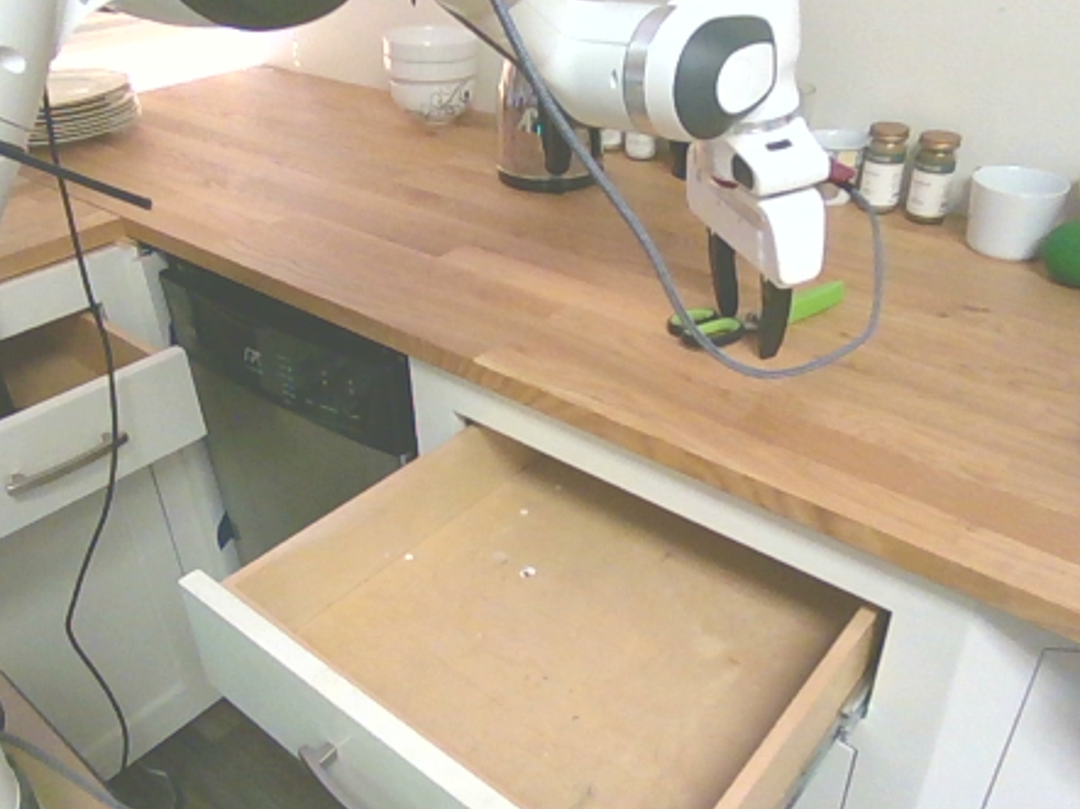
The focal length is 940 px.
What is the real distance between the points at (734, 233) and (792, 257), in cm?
9.0
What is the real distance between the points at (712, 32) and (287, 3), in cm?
37.0
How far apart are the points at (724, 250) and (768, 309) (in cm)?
9.9
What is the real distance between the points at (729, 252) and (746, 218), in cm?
10.1
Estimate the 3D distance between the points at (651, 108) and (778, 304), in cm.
22.9
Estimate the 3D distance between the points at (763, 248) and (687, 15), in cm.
20.2
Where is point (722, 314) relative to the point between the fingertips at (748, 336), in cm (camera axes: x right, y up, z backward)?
-2.0, 2.4, -2.8
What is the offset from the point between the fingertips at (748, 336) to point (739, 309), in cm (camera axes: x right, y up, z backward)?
-0.3, 2.9, -3.0
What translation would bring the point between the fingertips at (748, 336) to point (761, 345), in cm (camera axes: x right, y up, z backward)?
0.1, -1.2, 4.7
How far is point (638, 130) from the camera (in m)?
0.706
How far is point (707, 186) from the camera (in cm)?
85.8
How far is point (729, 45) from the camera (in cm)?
64.6
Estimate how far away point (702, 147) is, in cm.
77.6
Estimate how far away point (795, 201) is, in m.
0.733
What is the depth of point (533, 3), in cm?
66.1
